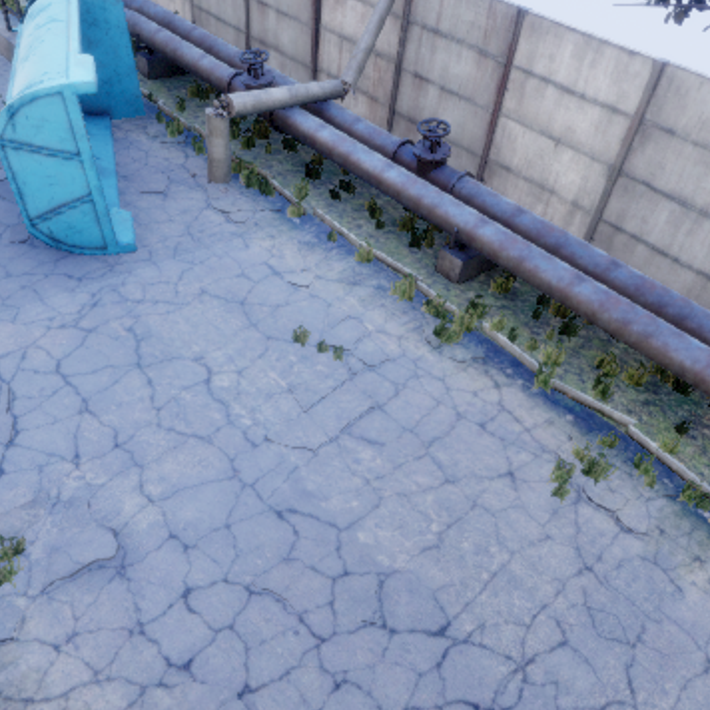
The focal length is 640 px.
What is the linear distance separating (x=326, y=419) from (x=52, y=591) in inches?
157

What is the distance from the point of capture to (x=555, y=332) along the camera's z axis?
11.3 m

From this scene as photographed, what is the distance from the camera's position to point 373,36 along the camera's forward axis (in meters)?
14.3

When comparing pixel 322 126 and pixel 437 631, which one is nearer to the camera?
pixel 437 631

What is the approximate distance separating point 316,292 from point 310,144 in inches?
160

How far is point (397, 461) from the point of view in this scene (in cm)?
855

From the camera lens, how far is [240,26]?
19.0m

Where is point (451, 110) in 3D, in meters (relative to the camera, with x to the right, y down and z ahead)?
(2.13, -5.27, 14.52)

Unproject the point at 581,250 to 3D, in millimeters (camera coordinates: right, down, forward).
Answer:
(3861, -1737, 11029)

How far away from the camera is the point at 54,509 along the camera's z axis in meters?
7.39

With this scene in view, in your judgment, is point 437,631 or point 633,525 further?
point 633,525

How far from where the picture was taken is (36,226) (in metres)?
10.8

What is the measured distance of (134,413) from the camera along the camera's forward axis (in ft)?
28.5

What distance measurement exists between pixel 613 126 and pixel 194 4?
46.2ft

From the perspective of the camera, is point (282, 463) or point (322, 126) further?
point (322, 126)

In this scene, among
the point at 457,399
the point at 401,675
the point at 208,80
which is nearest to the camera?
the point at 401,675

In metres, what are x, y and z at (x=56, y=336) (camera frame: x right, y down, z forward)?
(-4.46, -0.25, 9.69)

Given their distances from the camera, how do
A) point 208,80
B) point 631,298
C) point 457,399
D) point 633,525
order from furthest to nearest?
point 208,80
point 631,298
point 457,399
point 633,525

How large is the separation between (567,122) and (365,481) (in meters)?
8.38

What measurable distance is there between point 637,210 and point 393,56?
6716mm

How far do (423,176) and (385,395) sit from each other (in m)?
5.43

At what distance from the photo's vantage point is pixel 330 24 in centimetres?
1638

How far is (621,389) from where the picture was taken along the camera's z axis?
33.7 ft
